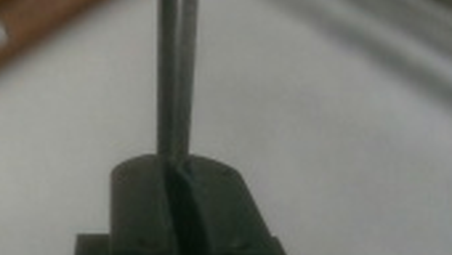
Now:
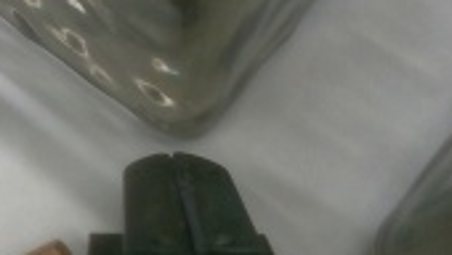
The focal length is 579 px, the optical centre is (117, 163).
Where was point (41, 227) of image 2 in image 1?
out of view
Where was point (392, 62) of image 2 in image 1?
out of view
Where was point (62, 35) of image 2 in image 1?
out of view
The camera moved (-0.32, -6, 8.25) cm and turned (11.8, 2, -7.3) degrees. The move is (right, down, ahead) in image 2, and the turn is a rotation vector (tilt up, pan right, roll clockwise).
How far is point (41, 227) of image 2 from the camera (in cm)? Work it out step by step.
Same point in image 1: out of view, so can't triangulate
Depth by eye ≈ 12.2 cm
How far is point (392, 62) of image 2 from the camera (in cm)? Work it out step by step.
Same point in image 1: out of view, so can't triangulate
Depth by eye ≈ 13.1 cm
